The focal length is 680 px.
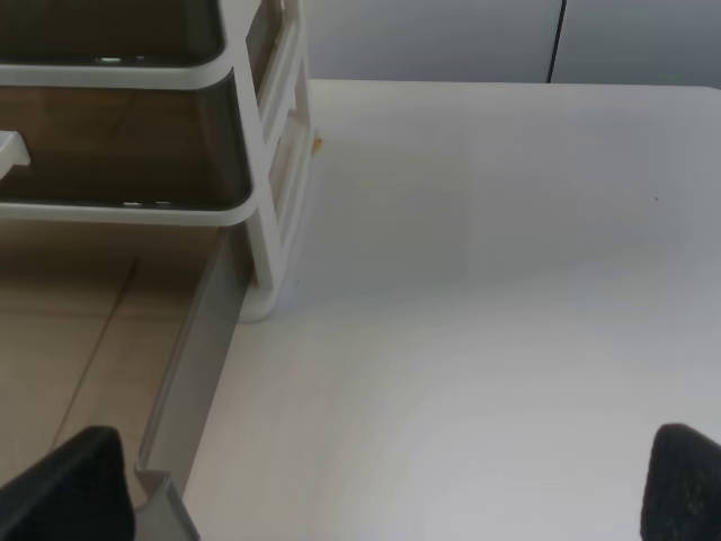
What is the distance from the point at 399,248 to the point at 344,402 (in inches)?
5.19

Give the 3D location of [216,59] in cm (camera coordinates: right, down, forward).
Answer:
(-6.9, -10.0, 32.4)

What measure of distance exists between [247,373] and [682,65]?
0.544m

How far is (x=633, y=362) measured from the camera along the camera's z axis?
0.438m

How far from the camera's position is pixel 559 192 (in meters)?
0.537

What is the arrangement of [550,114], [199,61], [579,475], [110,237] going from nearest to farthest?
1. [199,61]
2. [579,475]
3. [110,237]
4. [550,114]

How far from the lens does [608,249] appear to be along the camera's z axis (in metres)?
0.500

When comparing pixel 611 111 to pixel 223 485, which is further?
pixel 611 111

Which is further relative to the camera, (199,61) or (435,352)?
(435,352)

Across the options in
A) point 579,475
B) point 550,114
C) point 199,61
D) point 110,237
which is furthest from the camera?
point 550,114

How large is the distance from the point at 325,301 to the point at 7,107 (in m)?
0.218

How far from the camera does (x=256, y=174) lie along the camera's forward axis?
1.274ft

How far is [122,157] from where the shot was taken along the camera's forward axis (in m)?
0.374

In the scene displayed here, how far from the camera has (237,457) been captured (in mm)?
394

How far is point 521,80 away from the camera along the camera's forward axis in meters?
0.714

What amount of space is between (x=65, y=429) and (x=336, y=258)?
0.669 feet

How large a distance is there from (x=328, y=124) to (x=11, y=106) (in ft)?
0.920

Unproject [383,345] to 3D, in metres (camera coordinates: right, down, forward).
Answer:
(0.013, 0.048, 0.444)

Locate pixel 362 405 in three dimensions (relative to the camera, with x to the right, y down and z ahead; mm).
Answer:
(0, 81, 416)

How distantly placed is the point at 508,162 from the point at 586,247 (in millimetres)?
101

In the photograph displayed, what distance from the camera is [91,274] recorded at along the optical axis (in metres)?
0.473

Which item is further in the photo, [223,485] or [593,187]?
[593,187]

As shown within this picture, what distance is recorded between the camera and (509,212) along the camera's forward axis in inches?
20.58
